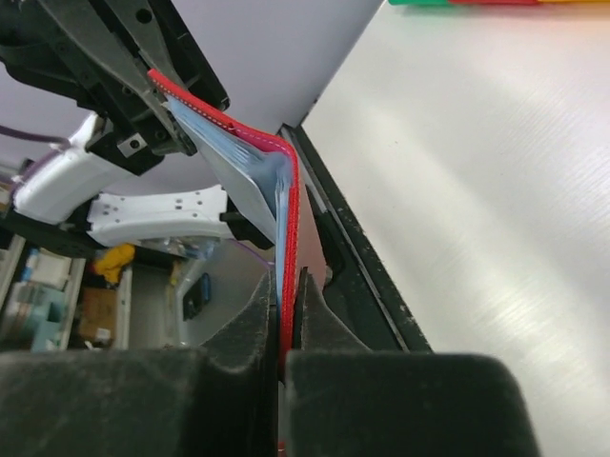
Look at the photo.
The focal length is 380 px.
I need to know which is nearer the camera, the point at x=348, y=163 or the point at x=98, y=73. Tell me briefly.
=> The point at x=98, y=73 is closer to the camera.
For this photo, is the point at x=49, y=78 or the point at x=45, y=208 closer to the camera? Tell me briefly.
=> The point at x=49, y=78 is the nearer one.
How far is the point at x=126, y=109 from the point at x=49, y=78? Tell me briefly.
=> My estimate is 11.7 centimetres.
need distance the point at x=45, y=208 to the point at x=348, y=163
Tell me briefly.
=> The distance is about 40.5 centimetres.
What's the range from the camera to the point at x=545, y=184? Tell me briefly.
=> It's 32.8 centimetres away.
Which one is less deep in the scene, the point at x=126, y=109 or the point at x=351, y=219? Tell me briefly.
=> Should be the point at x=126, y=109.
